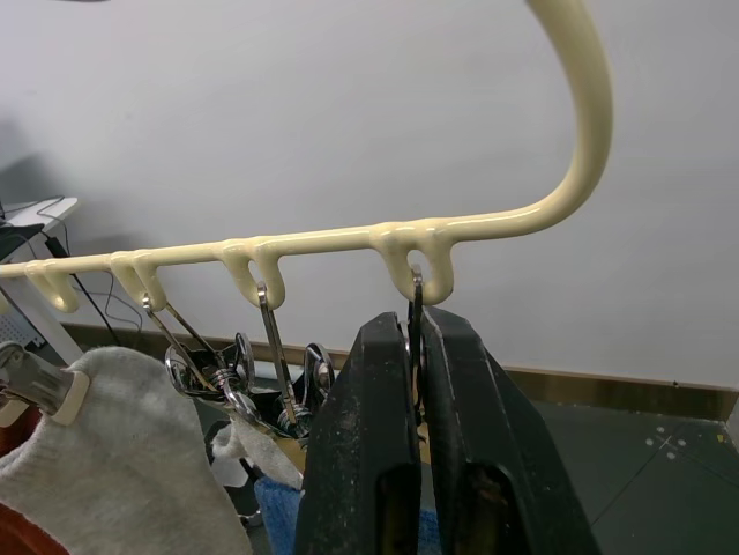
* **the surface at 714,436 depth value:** 91.1cm
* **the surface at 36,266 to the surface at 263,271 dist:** 9.0cm
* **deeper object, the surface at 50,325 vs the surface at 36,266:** The surface at 50,325
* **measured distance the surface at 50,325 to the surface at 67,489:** 100.6cm
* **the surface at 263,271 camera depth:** 12.1cm
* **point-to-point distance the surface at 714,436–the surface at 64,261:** 116.0cm
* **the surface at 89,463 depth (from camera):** 19.8cm
